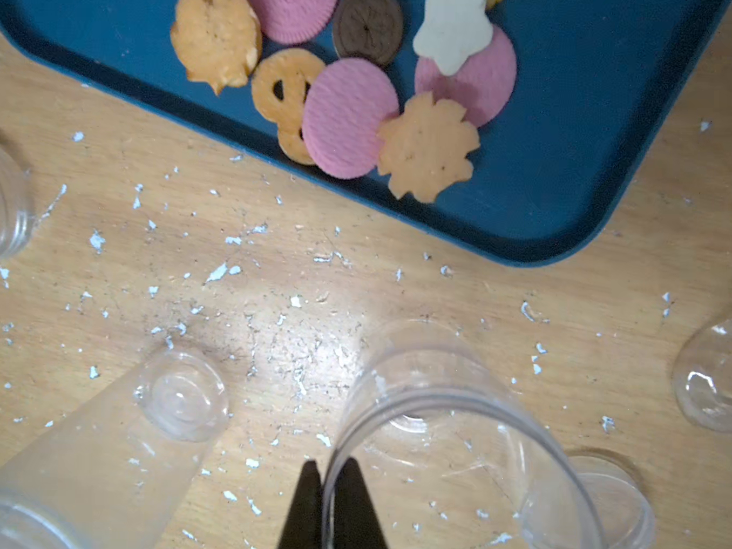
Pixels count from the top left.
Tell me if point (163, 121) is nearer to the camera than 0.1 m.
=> No.
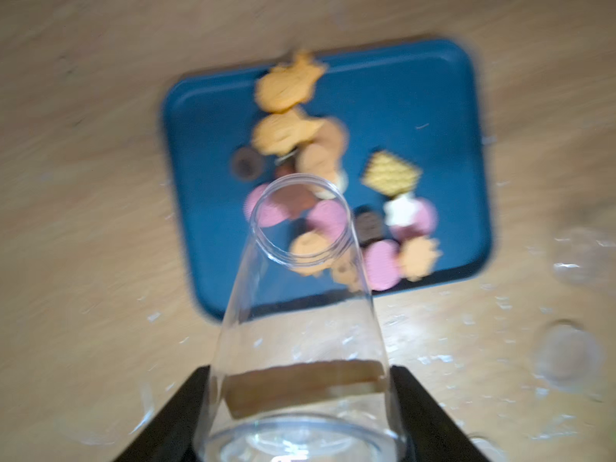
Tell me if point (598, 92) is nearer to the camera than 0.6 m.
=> Yes.
